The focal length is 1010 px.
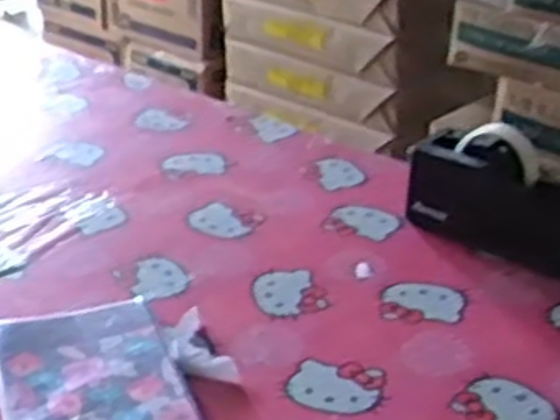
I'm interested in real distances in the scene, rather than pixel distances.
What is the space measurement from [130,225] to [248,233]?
0.436 ft

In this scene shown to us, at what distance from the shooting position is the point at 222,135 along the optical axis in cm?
135.2

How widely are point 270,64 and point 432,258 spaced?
1714mm

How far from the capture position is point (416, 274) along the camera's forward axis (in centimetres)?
105.0

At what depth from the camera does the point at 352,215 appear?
1155mm

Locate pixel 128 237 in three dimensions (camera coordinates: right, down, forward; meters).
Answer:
(-0.165, 0.030, 1.097)

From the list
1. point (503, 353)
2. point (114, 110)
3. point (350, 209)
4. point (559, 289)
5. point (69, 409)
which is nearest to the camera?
point (69, 409)

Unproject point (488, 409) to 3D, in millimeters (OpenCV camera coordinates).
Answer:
(176, 169, 869)

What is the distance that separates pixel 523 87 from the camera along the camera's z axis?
2.14 metres

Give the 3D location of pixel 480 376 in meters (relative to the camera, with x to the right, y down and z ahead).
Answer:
(0.175, 0.146, 0.899)

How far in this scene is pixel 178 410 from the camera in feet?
2.72

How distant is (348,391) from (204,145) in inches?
21.04

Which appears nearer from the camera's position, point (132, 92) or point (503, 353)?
point (503, 353)

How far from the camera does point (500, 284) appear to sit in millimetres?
1047

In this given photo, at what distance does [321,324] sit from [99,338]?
21.1 cm

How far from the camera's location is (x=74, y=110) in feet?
4.69

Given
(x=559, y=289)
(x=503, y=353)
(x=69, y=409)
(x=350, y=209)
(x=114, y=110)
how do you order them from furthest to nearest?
(x=114, y=110) → (x=350, y=209) → (x=559, y=289) → (x=503, y=353) → (x=69, y=409)

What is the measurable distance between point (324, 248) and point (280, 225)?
0.07 metres

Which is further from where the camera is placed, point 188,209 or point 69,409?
point 188,209

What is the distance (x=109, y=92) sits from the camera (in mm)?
1458

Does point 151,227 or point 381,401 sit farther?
point 151,227

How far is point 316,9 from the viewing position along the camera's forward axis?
2556mm

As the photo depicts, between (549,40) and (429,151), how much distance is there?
0.98m
